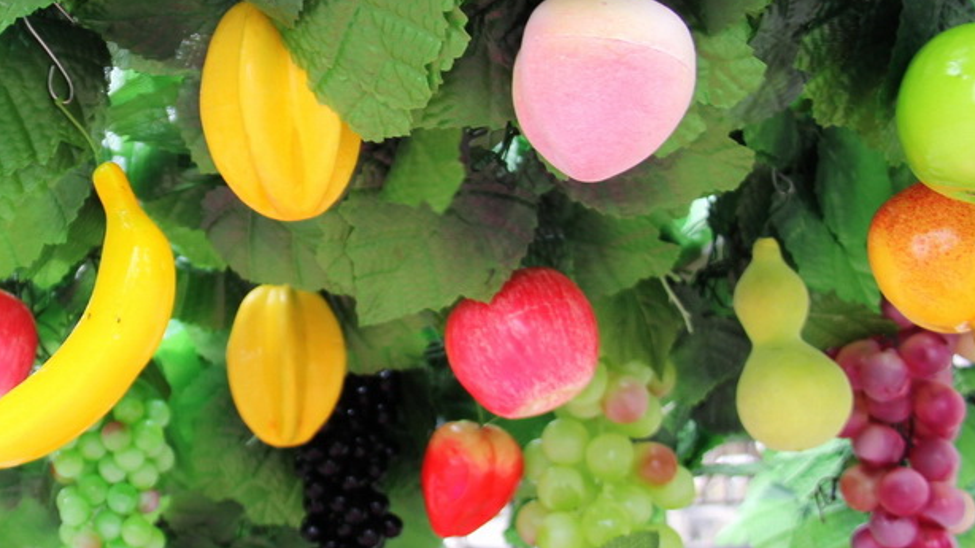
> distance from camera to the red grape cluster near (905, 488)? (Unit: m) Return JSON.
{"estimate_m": 1.177}
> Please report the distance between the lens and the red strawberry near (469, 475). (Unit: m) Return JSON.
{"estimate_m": 1.125}
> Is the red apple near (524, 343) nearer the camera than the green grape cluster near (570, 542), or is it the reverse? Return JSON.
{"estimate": "red apple"}
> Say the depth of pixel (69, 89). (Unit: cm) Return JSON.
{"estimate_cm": 85.0}
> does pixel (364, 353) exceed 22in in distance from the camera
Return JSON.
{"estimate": true}
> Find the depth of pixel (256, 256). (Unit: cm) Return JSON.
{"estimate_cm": 102.9}
